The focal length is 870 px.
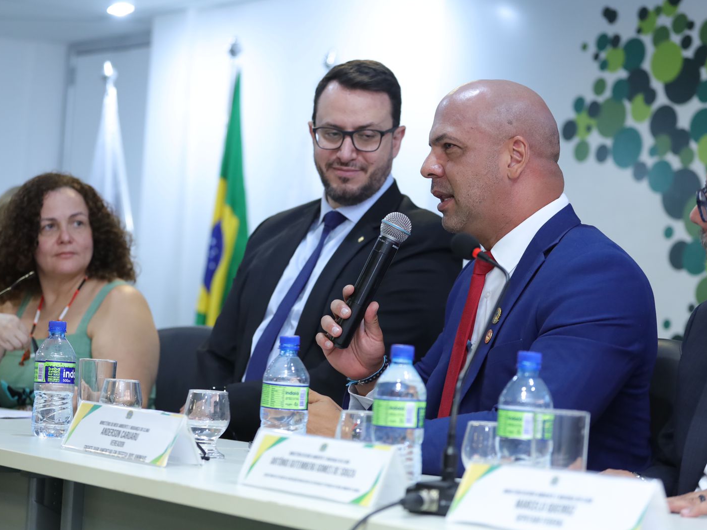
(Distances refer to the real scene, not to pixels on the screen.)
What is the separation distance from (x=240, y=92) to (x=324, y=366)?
3083 millimetres

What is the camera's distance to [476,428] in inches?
53.0

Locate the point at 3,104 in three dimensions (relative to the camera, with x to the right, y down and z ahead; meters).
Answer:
(-2.49, -1.14, 6.14)

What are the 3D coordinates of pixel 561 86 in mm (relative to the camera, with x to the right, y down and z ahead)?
(967, -832, 4077)

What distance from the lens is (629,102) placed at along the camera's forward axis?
389cm

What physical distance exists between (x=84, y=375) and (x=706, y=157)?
9.34 feet

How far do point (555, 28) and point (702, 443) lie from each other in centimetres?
288

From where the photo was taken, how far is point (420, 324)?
7.99 ft

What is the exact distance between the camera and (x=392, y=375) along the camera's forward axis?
1.42 metres

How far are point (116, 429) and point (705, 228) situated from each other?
3.85 feet

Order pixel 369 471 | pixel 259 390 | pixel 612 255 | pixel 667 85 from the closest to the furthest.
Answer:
pixel 369 471 → pixel 612 255 → pixel 259 390 → pixel 667 85

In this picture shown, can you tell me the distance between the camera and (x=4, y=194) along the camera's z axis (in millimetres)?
3673

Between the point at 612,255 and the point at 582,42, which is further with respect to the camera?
the point at 582,42

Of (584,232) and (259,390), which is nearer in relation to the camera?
(584,232)

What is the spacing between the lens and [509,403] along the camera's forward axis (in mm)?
1346

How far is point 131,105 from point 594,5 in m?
3.23

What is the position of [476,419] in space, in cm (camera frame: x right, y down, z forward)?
(23, 28, 161)

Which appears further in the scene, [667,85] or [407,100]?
[407,100]

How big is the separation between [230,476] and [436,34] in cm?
351

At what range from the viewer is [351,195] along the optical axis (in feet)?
8.64

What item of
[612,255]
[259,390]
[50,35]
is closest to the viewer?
[612,255]

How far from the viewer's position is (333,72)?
2.73m

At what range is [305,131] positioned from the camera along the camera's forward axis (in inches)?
194
